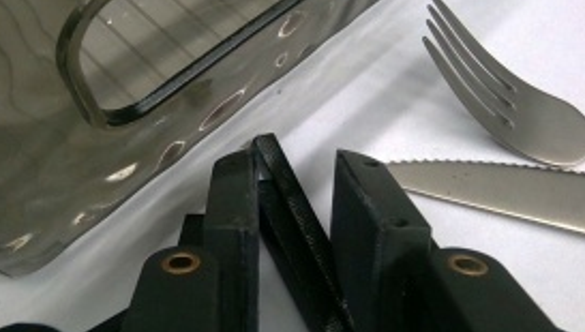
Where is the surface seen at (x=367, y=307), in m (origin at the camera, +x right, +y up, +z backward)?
(0.012, -0.023, -0.078)

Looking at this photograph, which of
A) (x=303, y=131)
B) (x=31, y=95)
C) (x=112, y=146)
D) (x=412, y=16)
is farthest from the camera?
(x=412, y=16)

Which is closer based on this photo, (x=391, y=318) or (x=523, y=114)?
(x=391, y=318)

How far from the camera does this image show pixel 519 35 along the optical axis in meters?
0.15

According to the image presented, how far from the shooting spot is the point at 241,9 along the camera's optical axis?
14.0cm

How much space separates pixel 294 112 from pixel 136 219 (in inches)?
2.02

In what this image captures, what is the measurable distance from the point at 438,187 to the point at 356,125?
2.7cm

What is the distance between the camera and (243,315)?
0.07 metres

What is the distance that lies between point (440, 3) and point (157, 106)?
0.313 feet

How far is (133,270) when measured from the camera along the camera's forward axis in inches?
4.24

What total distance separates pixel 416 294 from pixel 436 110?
7.5 cm

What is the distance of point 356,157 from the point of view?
9.6 cm

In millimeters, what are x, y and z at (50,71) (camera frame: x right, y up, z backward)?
(-34, 13, -63)

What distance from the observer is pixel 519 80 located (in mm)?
138

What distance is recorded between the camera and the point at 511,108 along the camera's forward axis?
0.443 feet

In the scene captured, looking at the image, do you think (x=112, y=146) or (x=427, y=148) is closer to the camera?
(x=112, y=146)

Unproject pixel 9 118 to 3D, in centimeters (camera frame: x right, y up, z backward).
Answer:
(-4.1, 0.7, -6.4)

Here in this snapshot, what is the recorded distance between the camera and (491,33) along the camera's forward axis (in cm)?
15.0

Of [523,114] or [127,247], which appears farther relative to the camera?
[523,114]

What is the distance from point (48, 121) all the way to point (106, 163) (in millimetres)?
23

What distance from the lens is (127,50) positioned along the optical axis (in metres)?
0.13

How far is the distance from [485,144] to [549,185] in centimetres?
1.9

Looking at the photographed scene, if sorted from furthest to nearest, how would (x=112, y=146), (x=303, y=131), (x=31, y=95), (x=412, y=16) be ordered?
(x=412, y=16) → (x=303, y=131) → (x=112, y=146) → (x=31, y=95)
